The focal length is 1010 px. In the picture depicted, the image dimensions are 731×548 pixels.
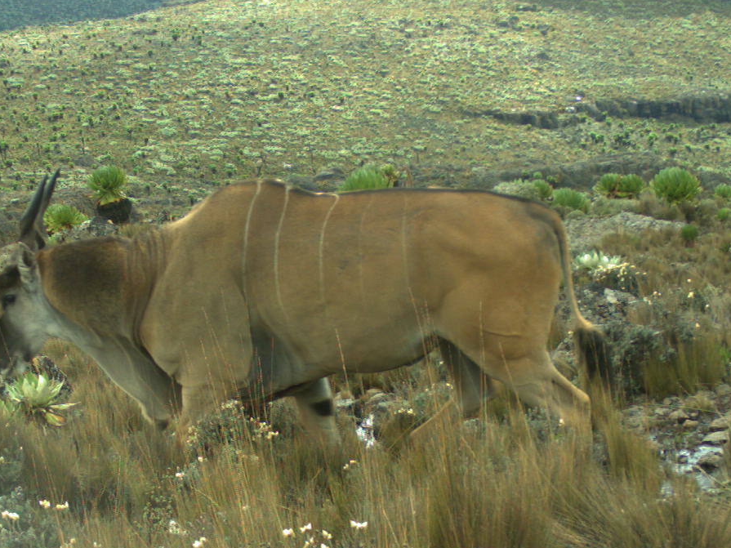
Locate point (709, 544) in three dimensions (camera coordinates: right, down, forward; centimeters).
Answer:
(130, 104, 401)

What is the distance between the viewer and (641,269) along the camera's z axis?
14.3 m

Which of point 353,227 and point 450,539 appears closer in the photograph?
point 450,539

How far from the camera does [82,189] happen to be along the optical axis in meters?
37.0

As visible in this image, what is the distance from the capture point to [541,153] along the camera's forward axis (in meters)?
54.5

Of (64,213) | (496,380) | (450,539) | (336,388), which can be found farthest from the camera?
(64,213)

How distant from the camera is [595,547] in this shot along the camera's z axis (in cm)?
398

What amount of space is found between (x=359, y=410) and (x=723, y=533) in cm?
474

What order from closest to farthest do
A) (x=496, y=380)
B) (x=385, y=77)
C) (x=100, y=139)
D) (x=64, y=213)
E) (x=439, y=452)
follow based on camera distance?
(x=439, y=452), (x=496, y=380), (x=64, y=213), (x=100, y=139), (x=385, y=77)

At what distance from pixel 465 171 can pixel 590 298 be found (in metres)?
34.9

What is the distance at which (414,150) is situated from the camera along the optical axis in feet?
176

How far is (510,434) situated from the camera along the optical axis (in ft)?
18.6

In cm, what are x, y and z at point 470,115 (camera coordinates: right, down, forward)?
(580, -894, 6138)

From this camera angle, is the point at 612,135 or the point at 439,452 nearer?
the point at 439,452

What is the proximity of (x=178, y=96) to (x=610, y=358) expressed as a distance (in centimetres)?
5735

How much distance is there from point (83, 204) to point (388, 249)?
2737cm

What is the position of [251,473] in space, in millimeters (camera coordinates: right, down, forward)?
(-558, 985, 4912)

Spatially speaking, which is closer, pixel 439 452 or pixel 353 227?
pixel 439 452

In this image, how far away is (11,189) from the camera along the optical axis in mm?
40343

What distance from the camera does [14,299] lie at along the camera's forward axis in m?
7.37

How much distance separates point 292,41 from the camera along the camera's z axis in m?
75.4

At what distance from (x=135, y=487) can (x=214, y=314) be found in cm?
147

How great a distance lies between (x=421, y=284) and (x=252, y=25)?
7716 centimetres
